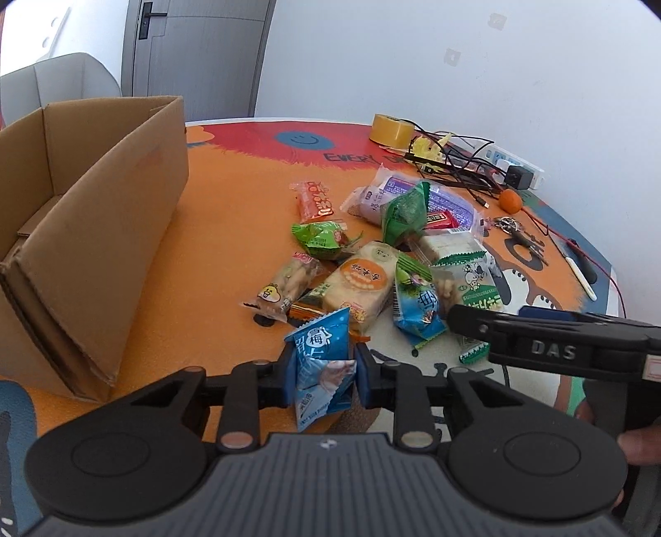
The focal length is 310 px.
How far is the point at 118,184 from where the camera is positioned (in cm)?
11.5

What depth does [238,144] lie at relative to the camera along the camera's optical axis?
39.2 centimetres

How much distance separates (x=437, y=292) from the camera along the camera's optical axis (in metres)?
0.218

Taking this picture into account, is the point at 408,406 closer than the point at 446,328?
Yes

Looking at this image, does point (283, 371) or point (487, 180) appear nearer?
point (283, 371)

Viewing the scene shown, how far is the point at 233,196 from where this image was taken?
286 mm

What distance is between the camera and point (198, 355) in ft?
0.516

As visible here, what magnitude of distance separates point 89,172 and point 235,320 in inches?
4.74

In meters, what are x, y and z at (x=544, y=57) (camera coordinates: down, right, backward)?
(-0.570, 0.562, -0.486)

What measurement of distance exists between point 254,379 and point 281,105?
1.771 meters

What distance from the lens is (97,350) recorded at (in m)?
0.098

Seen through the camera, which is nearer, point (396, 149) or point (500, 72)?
point (396, 149)

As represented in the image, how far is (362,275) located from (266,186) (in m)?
0.173

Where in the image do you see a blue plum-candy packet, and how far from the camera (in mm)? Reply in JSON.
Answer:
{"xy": [324, 364], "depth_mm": 130}

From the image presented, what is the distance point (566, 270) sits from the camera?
36.1 cm

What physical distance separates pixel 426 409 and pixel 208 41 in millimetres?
2005

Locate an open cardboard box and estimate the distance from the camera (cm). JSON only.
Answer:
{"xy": [95, 231], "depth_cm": 9.9}

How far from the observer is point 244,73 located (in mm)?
1583

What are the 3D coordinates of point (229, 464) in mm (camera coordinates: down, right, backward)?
(37, -19, -50)
